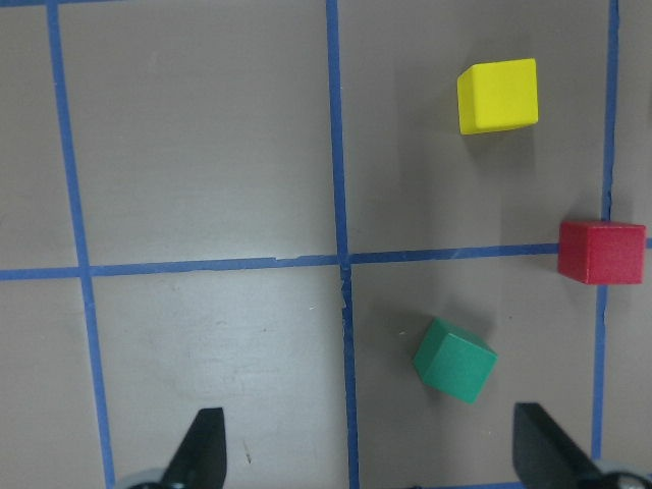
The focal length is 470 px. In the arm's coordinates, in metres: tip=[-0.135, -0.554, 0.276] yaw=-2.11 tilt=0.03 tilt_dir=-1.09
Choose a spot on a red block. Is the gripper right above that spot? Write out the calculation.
Red block: at (601, 254)
Spot straight below the gripper: (340, 281)
Gap right in the image: about 0.214 m
Gap up in the image: about 0.026 m
Image right, in the arm's axes = (cos(yaw), sin(yaw)) = (cos(-2.11), sin(-2.11)) = (-0.513, -0.858)
Image up, in the arm's axes = (-sin(yaw), cos(yaw)) = (0.858, -0.513)
Move = gap right * image right + gap up * image up = 0.214 * (-0.513, -0.858) + 0.026 * (0.858, -0.513) = (-0.087, -0.197) m
Target = tip + move = (-0.135, -0.554) + (-0.087, -0.197) = (-0.222, -0.751) m
Distance to move = sqrt((-0.087)^2 + (-0.197)^2) = 0.215 m
Lined up (within 0.02 m)? 0.215 >= 0.02, so no
